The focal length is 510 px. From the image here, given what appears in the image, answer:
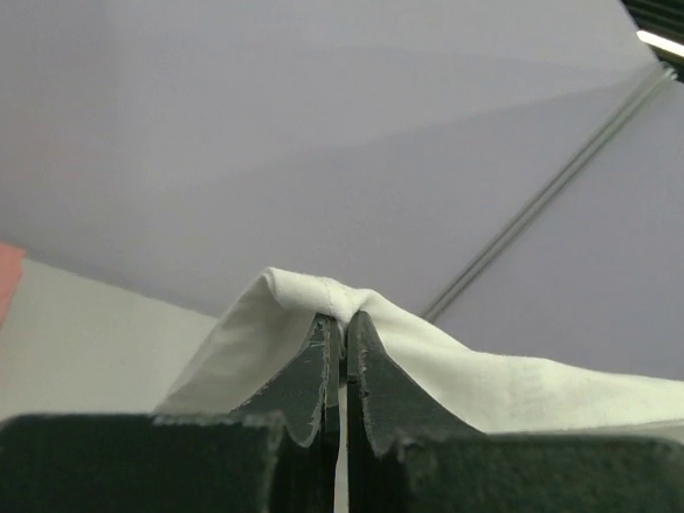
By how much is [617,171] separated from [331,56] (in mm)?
664

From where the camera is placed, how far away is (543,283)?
108.9 cm

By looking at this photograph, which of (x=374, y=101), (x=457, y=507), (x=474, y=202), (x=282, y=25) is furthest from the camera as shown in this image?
(x=474, y=202)

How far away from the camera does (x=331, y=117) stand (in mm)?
874

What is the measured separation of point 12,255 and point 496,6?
2.803ft

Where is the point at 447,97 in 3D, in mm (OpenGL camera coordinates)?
(193, 292, -926)

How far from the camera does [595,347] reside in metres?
0.967

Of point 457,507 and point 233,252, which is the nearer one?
point 457,507

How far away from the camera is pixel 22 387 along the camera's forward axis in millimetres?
653

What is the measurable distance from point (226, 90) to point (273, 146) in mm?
125

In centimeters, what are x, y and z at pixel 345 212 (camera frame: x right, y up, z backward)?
(0.7, 8.8, -100.7)

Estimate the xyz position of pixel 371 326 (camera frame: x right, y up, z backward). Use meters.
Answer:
(0.007, -0.017, -0.123)

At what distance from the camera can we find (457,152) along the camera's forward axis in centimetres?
100.9

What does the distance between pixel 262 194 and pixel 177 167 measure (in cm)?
15.6

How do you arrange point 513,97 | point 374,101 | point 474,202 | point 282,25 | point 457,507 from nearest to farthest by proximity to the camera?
point 457,507 → point 282,25 → point 374,101 → point 513,97 → point 474,202

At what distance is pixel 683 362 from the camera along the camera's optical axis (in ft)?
2.810

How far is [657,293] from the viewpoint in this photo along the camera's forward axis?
0.923 m

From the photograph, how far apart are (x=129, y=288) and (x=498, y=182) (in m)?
0.784

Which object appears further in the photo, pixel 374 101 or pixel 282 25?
pixel 374 101

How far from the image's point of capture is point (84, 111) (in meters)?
0.738

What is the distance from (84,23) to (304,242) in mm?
519

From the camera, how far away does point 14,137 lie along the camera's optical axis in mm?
727

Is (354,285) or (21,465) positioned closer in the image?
(21,465)
